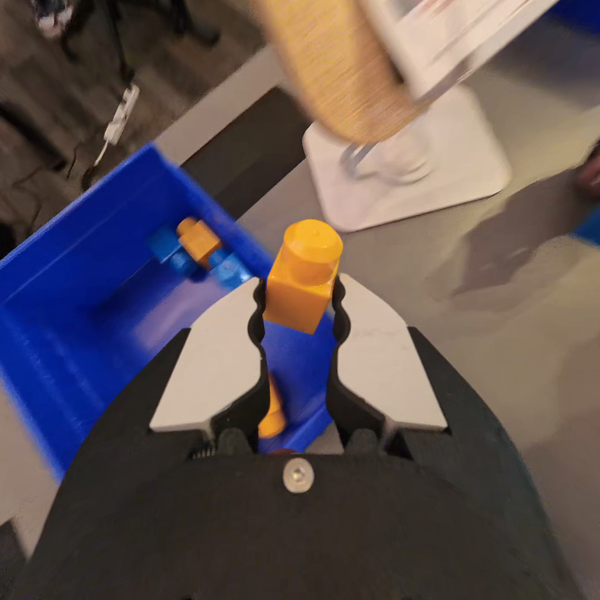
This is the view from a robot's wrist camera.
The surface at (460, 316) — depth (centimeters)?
27.9 cm
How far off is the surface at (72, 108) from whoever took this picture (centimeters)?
134.0 cm
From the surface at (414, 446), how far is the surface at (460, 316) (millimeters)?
270 mm
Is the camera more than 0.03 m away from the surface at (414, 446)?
Yes
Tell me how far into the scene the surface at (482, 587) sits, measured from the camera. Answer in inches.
1.5 in
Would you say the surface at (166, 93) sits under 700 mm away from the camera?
No
